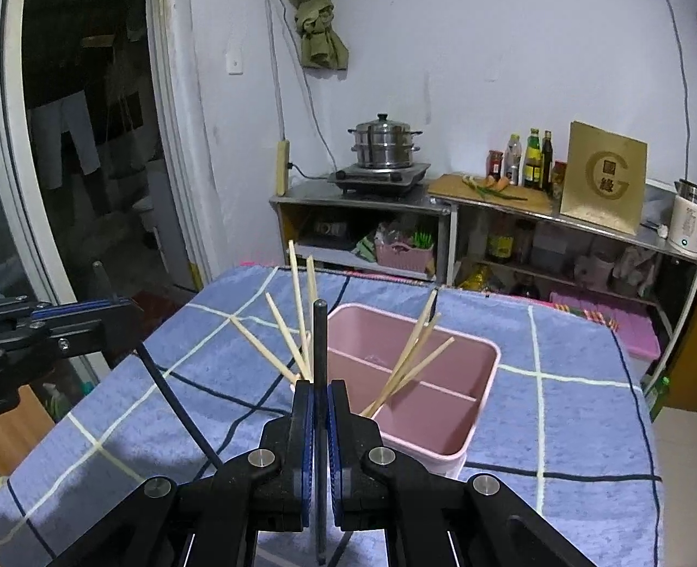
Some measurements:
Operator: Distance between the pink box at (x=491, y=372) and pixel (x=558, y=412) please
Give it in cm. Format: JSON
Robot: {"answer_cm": 20.9}
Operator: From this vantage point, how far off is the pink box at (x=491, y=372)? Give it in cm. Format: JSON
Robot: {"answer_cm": 21.6}
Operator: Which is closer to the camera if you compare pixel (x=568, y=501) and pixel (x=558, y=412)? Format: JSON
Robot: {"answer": "pixel (x=568, y=501)"}
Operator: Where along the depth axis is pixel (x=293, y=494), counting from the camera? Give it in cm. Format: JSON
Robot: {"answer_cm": 6.5}
